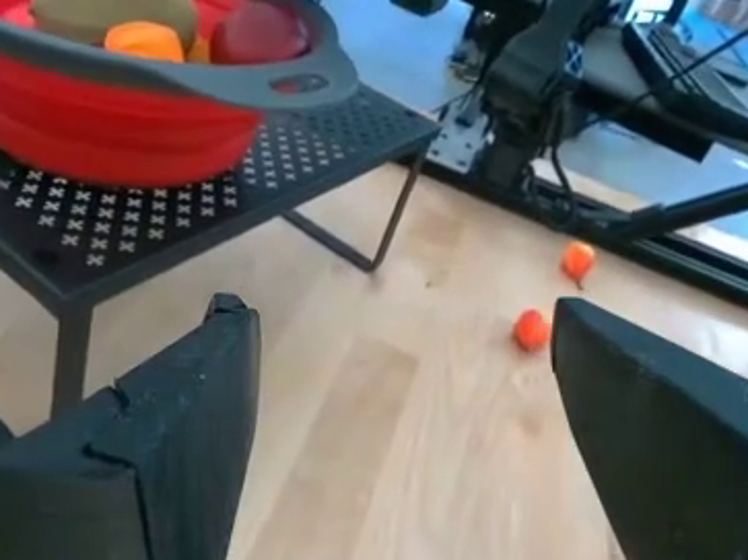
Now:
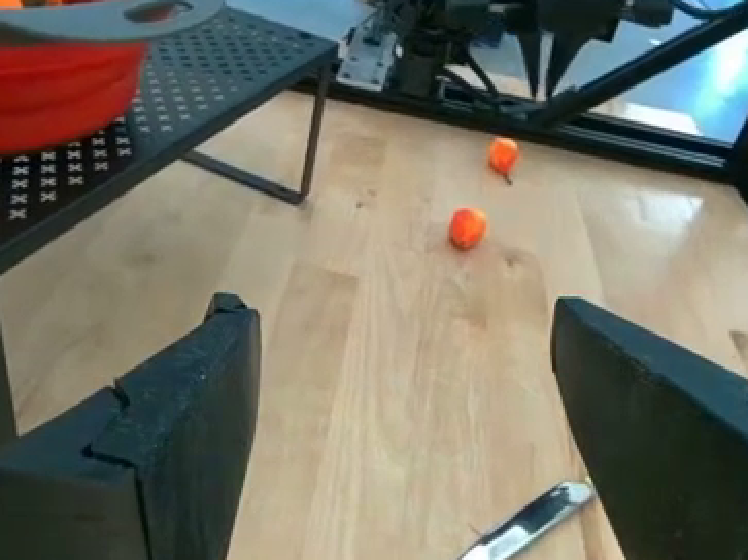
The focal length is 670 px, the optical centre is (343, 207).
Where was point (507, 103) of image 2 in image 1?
[589, 208]
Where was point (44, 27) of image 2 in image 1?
[196, 84]
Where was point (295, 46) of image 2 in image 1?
[401, 122]
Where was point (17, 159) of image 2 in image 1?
[132, 191]
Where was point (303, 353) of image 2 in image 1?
[354, 426]
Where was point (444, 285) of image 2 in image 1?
[502, 383]
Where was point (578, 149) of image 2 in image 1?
[654, 267]
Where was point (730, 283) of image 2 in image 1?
out of view
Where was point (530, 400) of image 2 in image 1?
[575, 525]
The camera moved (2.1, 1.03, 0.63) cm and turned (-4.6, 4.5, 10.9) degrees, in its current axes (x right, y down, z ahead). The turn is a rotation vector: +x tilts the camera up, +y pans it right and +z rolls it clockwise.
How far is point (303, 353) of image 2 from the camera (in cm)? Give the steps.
In image 1: (354, 426)
Lens distortion: small
With the camera's turn undone = (354, 426) rotated by (4.6, -4.5, -10.9) degrees = (337, 367)
Disparity in x = 337 − 303 = 34 px
Pixels from centre = 337 − 343 = -6 px
Depth = (focal length × move right − pixels from centre × move ahead) ÷ disparity = (670 × 2.1 − (-6) × 0.63) ÷ 34 = (1407 − (-3.78)) ÷ 34 = 1410.78 ÷ 34 = 41.5 cm
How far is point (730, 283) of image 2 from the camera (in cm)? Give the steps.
In image 1: out of view, so can't triangulate
Estimated depth ≈ 56.0 cm
